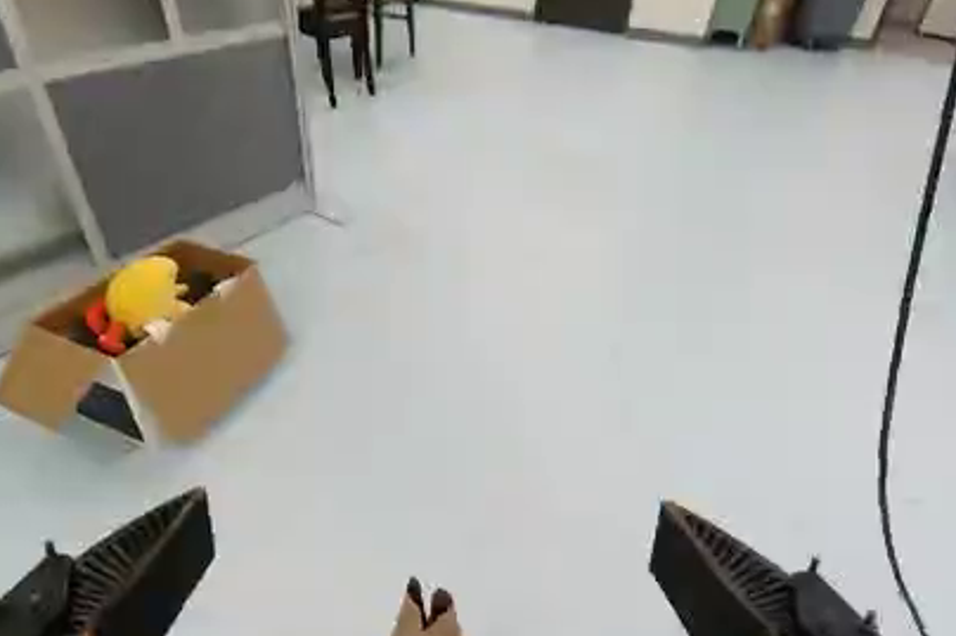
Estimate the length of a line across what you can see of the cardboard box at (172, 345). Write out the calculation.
Physical span ~ 58.2 cm
Opposite edges: (36, 419), (267, 294)
Span in pixels = sqrt((267 - 36)**2 + (419 - 294)**2) = 263 px
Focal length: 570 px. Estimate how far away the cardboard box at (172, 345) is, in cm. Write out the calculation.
Depth = focal length * physical span / span in pixels = 570 * 58.2 / 263 = 126.1 cm
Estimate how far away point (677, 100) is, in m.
3.902
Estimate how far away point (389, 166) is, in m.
2.894
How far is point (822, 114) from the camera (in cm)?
366.8
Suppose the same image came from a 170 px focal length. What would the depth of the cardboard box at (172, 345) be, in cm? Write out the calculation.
Depth = focal length * physical span / span in pixels = 170 * 58.2 / 263 = 37.6 cm
